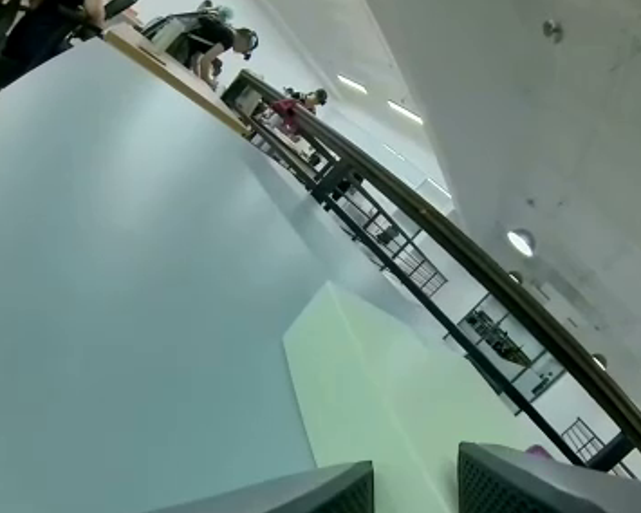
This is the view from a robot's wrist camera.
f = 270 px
How long would a straight line from the spot at pixel (488, 103) to the spot at pixel (566, 118) be (meters)? Number only.
Answer:
1.00
Tell me the distance between the camera and the spot at pixel (566, 118). I need it in meters. Number only.
Answer:
2.36
Camera-to-spot at pixel (488, 103) range (meters)? Number only.
Answer:
2.96
Find the depth of the spot at pixel (542, 186). I need it in meters. Number only.
Answer:
3.48
How much greater is the camera distance to the spot at pixel (558, 194) than to the spot at pixel (549, 327) (meters)? Number only.
Answer:
2.72
does the spot at pixel (614, 282) exceed 1 metre in distance from the camera
Answer yes or no.
Answer:
yes
